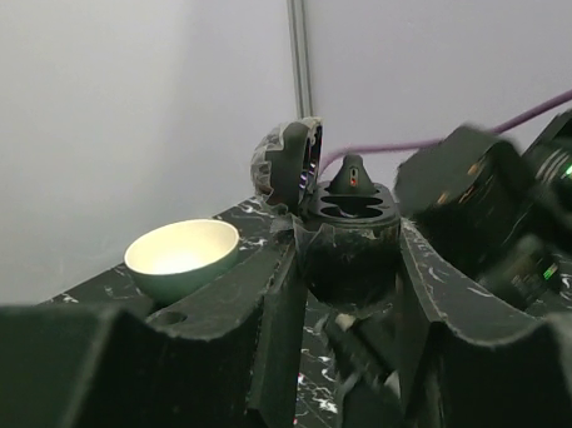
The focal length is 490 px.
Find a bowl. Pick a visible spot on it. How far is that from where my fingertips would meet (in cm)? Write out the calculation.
Where the fingertips would meet: at (348, 230), depth ≈ 14.9 cm
Bowl: at (179, 257), depth ≈ 71.3 cm
Ahead = object depth − fingertip depth = 71.3 − 14.9 = 56.4 cm
Right of the fingertips ≈ -25.5 cm
Down from the fingertips ≈ 11.2 cm
Distance = √(ahead² + right² + down²) = √(56.4² + (-25.5)² + 11.2²) = 62.9 cm
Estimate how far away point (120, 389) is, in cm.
3.1
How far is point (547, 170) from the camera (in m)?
0.31
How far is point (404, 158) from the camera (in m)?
0.99
